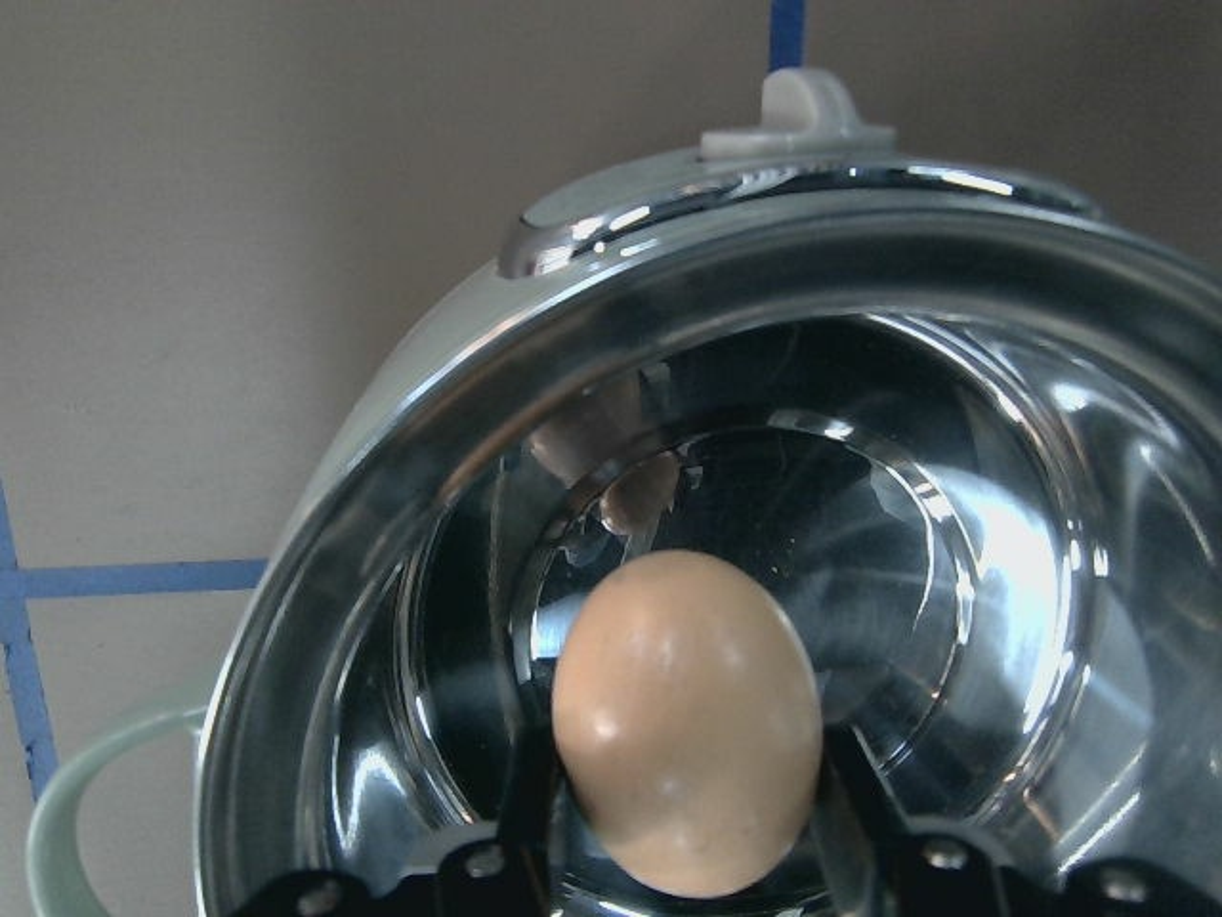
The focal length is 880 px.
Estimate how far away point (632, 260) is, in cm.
13.5
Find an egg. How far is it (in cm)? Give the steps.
Pixel: (684, 698)
Edge pixels: (552, 724), (820, 724)
Apparent size = 820 - 552 = 268 px
Physical size ≈ 4.4 cm
Depth = focal length * physical size / apparent size = 880 * 4.4 / 268 = 14.4 cm
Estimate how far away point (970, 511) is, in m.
0.254
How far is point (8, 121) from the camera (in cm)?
23.7
